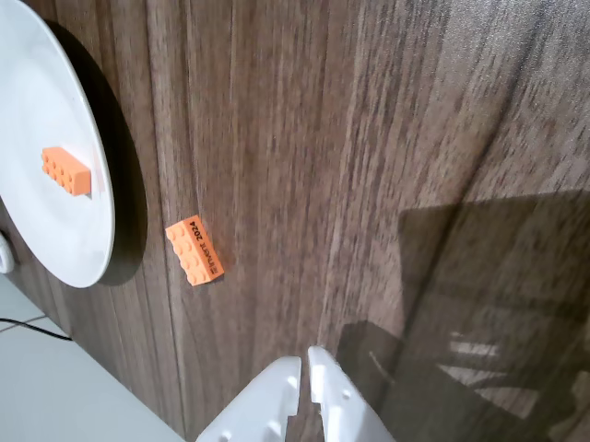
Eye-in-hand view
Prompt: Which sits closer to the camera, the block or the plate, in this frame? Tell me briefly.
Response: It's the block.

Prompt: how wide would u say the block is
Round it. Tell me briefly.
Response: About 2 cm, judging by the image.

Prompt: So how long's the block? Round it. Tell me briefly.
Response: Around 3 cm long.

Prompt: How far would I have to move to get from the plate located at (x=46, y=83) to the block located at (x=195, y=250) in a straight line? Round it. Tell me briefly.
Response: Just about 16 cm.

